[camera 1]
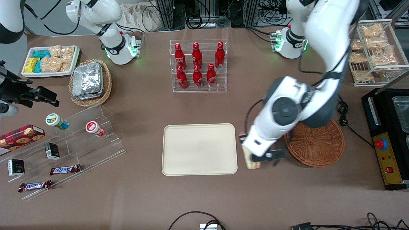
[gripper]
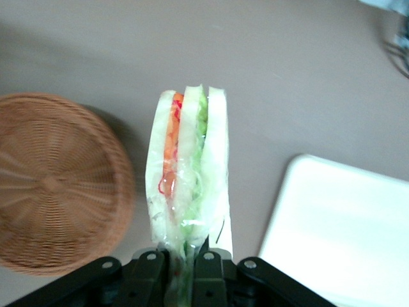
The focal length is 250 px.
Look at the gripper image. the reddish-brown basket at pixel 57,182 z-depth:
420 millimetres
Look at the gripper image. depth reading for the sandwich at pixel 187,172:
128 millimetres
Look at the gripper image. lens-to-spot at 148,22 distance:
396 millimetres
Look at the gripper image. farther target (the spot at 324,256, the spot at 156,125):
the spot at 324,256
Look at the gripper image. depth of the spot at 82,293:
94 millimetres
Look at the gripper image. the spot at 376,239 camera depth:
458 millimetres
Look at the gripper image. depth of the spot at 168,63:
406 millimetres
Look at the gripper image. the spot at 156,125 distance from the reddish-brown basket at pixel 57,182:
363 millimetres
